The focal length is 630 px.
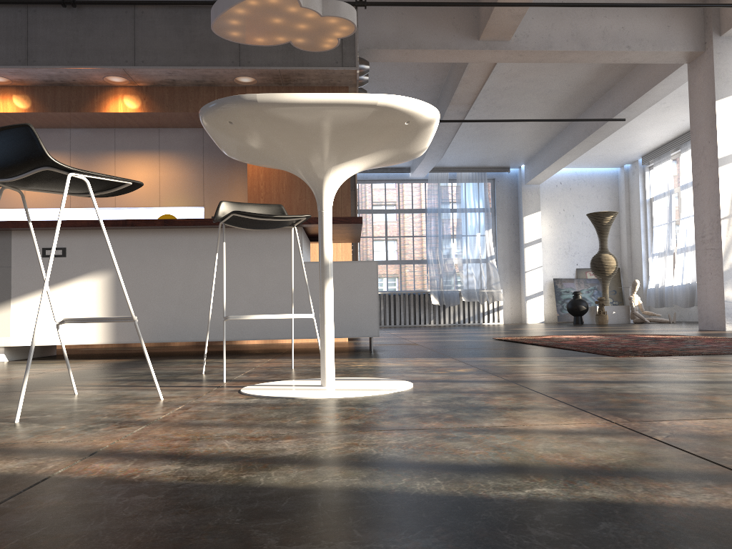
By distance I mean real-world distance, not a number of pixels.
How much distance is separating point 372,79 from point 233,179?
12.2ft

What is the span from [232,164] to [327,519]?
22.4 feet

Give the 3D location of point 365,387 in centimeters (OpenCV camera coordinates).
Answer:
(-10, 35, 225)

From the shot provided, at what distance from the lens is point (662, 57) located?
306 inches

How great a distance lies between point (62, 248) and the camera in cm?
442

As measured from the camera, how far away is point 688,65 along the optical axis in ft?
26.3

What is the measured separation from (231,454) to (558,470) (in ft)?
1.98

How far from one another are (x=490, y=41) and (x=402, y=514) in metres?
7.45

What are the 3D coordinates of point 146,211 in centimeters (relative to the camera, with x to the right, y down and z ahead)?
(-285, -88, 732)

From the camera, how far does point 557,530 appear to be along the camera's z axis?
742mm

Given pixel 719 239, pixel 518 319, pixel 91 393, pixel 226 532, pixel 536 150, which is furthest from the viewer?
pixel 518 319

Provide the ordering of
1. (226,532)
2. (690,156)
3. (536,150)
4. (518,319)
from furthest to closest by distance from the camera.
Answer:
(518,319), (536,150), (690,156), (226,532)

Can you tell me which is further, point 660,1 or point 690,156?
point 690,156

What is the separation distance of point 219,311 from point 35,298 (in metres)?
1.26

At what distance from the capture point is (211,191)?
7.15 meters

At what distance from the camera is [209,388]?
237 centimetres

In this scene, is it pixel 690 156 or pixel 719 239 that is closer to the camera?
pixel 719 239

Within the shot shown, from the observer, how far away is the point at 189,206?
7.13m

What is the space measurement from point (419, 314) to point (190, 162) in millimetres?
9301

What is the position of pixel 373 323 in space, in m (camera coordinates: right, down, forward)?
(-0.14, 0.25, 4.55)

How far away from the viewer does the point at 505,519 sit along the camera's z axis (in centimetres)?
78

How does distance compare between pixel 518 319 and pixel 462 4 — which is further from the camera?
pixel 518 319

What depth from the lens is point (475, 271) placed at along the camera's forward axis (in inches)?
617
